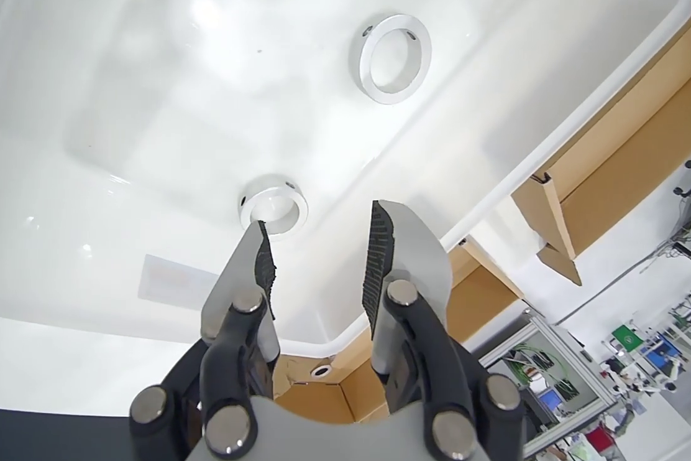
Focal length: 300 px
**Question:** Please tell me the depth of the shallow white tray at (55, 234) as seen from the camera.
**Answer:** Approximately 0.186 m

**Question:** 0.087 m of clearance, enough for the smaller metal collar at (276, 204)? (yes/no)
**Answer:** Yes

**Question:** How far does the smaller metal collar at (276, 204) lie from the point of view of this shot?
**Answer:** Approximately 0.231 m

